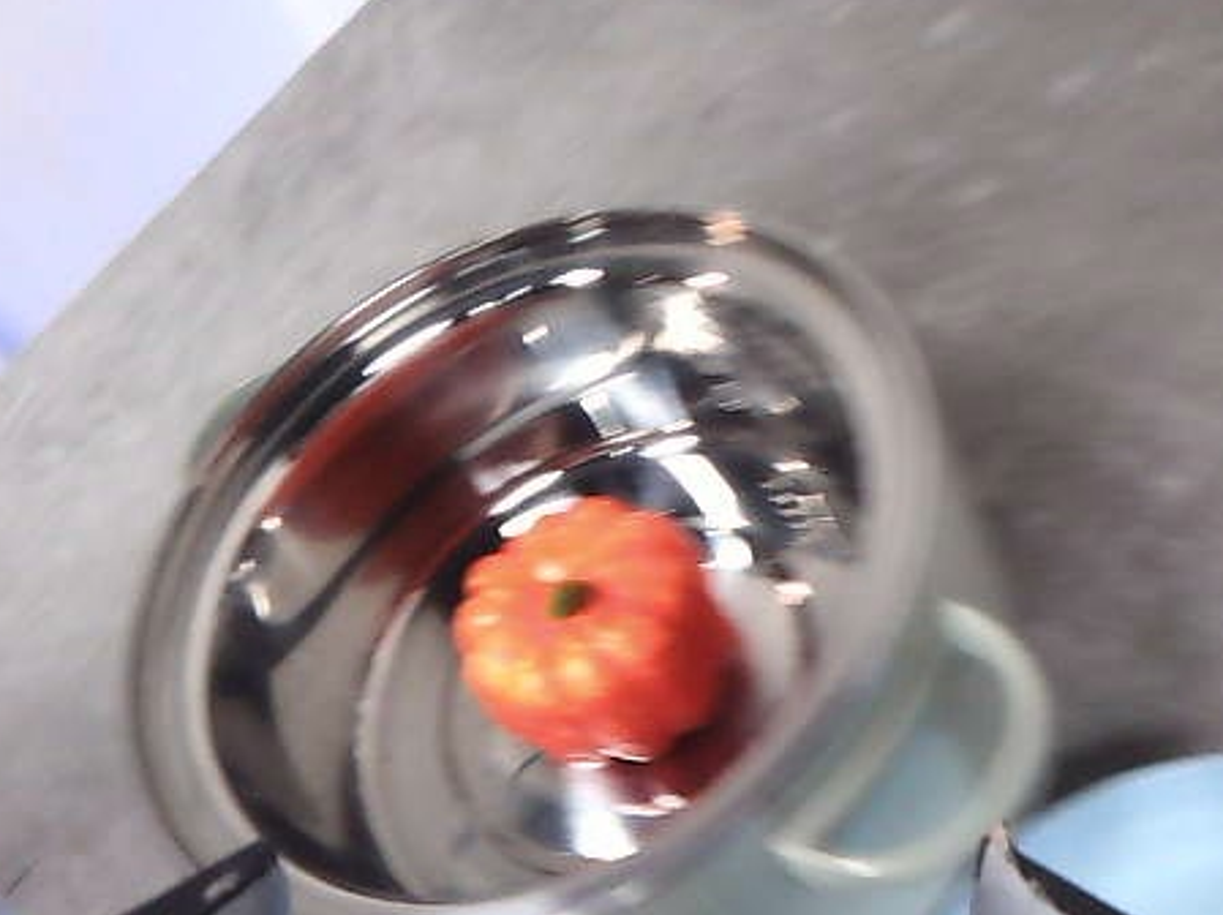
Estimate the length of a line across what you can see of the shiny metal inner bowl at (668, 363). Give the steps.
Actual span ≈ 22.1 cm
Opposite edges: (143, 660), (931, 456)
Apparent span = √((931 − 143)² + (660 − 456)²) = 814 px
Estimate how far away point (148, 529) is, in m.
0.623
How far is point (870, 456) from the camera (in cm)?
30.5
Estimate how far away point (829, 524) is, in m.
0.387
